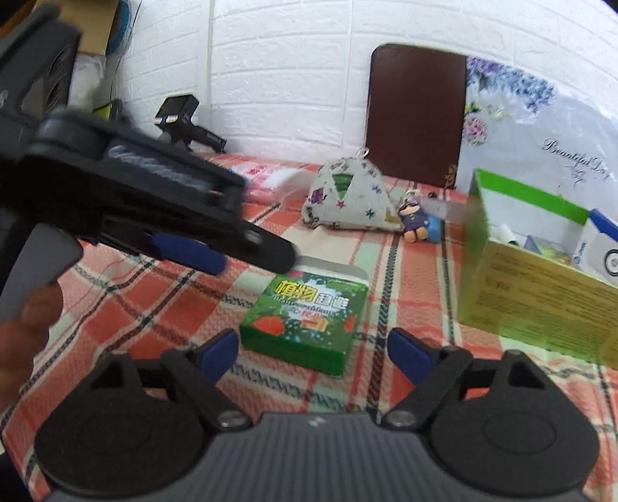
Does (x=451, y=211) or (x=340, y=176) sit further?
(x=340, y=176)

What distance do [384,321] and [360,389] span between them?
0.055m

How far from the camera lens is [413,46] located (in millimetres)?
363

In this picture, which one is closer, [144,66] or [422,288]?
[422,288]

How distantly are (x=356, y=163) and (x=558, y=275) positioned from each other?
24.2 cm

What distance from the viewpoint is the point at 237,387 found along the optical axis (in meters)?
0.138

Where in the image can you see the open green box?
[540, 278]

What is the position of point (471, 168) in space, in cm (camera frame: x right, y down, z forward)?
(26.9, -16.9, 42.6)

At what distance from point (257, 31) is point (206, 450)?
0.662 metres

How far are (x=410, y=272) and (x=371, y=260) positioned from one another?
0.113 ft

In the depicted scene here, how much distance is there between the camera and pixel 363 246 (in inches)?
10.29

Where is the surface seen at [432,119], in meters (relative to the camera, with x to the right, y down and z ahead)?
(0.196, -0.249, 0.414)

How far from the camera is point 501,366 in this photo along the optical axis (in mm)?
72

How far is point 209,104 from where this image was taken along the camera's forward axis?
55.9 centimetres

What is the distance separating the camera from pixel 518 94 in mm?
325

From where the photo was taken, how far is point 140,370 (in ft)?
0.238

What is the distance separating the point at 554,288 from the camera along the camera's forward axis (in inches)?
5.35

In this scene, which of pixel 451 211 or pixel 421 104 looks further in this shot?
pixel 421 104
